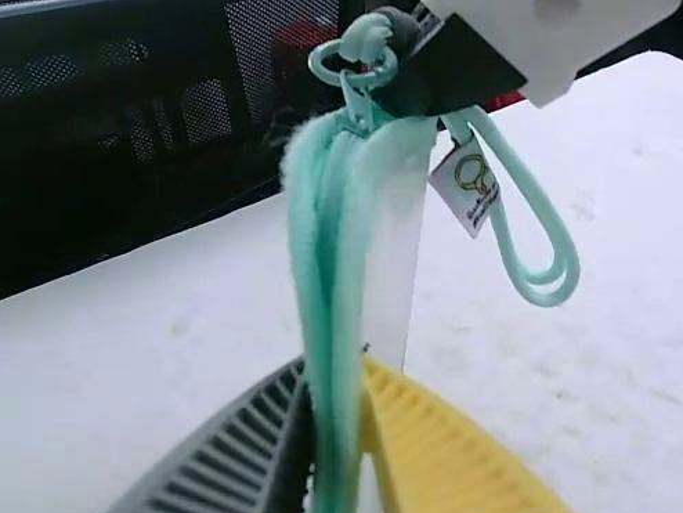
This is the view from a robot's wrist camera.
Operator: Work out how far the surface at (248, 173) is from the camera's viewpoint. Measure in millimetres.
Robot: 688 mm
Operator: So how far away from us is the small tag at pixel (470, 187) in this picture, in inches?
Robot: 8.8 in
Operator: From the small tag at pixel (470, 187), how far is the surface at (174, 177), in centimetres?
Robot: 47.8 cm
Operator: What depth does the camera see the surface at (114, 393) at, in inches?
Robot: 15.5 in
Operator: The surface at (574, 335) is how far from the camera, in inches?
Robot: 14.7 in
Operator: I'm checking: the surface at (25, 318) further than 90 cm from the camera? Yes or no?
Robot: No
